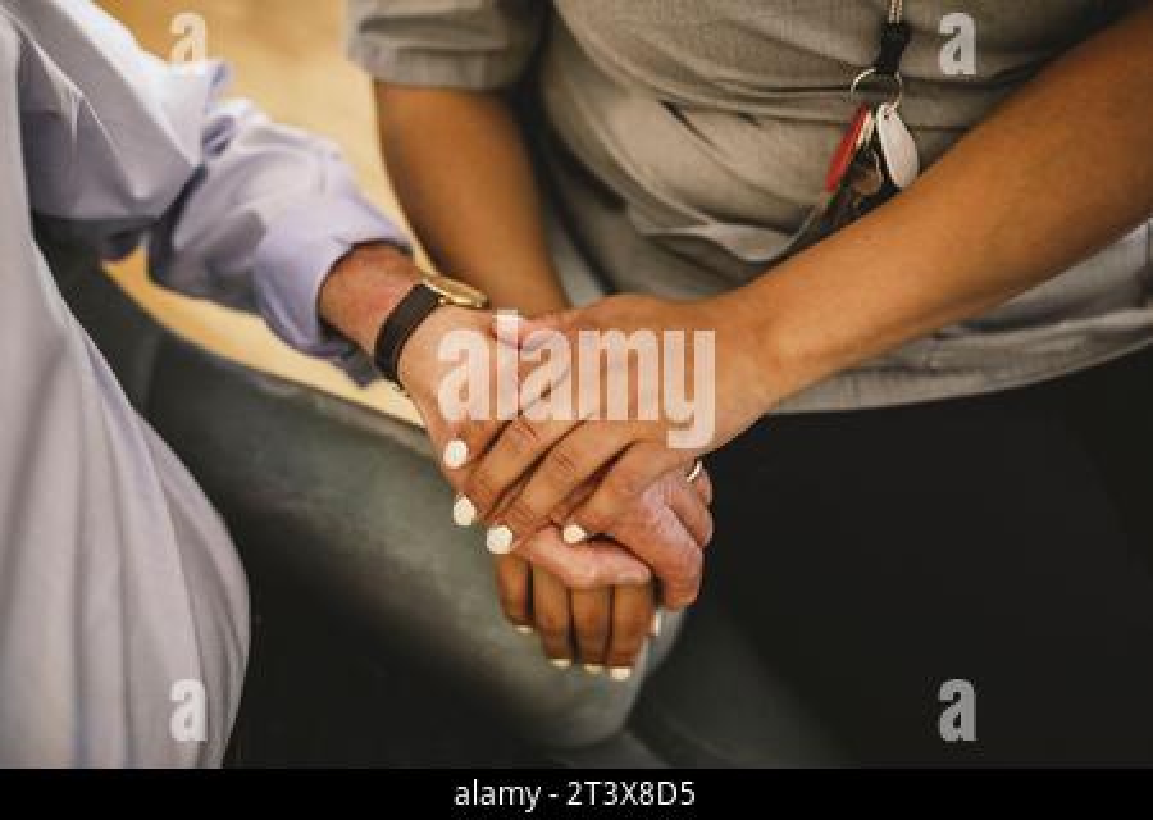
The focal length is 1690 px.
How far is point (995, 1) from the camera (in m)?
0.86
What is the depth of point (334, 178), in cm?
100.1
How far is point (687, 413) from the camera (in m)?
0.89
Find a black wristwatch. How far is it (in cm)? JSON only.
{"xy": [416, 316], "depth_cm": 94.2}
